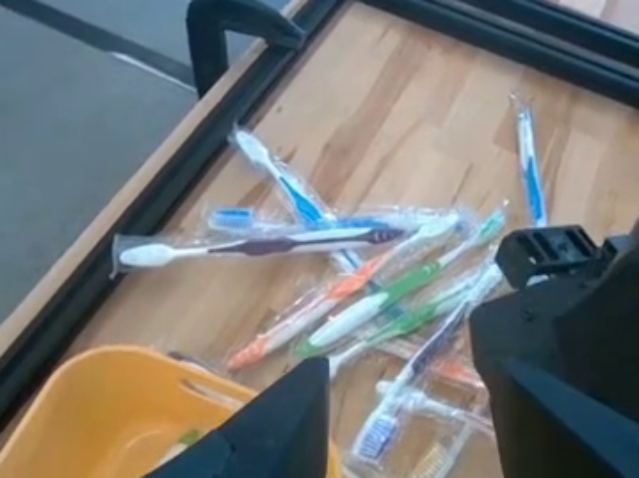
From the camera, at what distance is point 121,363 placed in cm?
28.7

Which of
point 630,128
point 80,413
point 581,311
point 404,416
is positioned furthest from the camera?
point 630,128

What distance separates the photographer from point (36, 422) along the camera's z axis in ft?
0.875

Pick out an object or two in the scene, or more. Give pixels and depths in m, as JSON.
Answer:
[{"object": "yellow bin", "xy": [100, 427], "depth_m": 0.310}]

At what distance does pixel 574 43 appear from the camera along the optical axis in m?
0.534

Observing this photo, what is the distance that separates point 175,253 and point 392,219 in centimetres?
15.2

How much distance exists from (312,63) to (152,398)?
32.1 cm

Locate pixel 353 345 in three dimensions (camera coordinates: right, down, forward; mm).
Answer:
(22, 67, 359)

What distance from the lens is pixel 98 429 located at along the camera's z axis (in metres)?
0.309

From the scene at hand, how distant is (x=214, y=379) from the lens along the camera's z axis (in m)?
0.275

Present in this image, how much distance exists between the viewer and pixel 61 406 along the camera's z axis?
0.914ft

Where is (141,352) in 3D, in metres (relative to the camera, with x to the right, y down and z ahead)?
(-0.084, 0.055, 0.280)

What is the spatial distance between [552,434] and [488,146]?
16.52 inches

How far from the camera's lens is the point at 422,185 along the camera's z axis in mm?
443

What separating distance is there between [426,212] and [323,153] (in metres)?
0.095

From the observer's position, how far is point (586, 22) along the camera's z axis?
0.535m

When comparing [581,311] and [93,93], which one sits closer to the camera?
[581,311]

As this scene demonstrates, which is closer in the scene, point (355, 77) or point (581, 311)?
point (581, 311)
